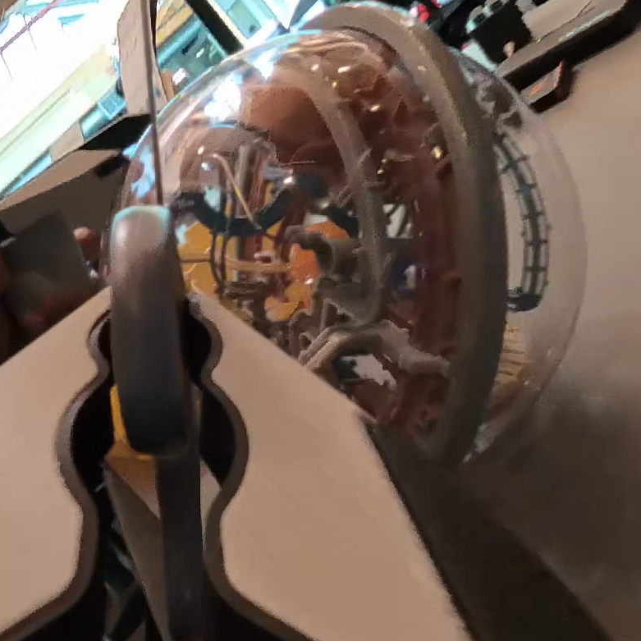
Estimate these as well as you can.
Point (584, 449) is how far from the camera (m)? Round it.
The depth is 0.28 m.

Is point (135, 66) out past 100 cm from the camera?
Yes.

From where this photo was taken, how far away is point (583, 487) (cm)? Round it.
Close to 27 cm.

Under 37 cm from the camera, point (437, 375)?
Yes.

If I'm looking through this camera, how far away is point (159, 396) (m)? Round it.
It's 0.11 m away.

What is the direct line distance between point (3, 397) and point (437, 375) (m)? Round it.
It comes to 0.12 m.

